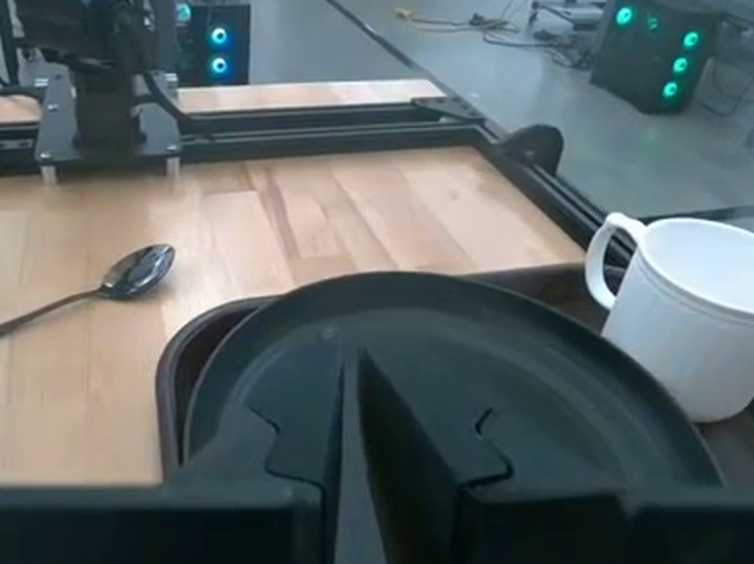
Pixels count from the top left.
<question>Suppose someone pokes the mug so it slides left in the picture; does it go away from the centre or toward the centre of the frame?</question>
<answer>Toward the centre.</answer>
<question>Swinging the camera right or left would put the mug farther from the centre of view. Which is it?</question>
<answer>Left.</answer>
